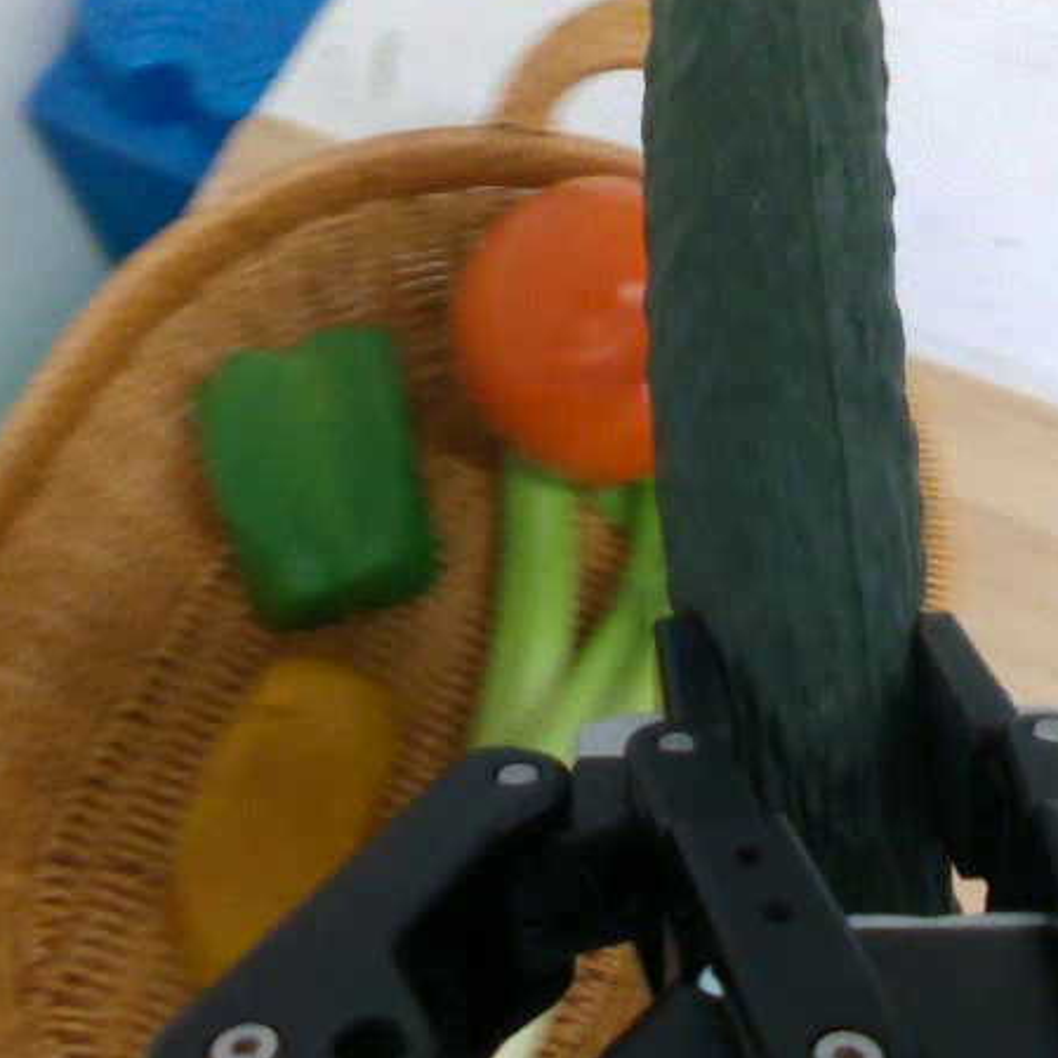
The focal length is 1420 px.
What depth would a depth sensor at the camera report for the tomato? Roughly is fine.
About 0.40 m from the camera.
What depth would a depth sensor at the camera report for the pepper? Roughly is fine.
About 0.41 m from the camera.
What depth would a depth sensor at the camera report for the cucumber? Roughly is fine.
About 0.19 m from the camera.
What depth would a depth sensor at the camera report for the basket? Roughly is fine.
About 0.43 m from the camera.
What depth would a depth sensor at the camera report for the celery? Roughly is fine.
About 0.44 m from the camera.
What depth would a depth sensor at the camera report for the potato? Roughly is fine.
About 0.43 m from the camera.
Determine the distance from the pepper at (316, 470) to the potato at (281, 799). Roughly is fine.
Straight line: 0.10 m.
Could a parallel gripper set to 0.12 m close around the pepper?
Yes.
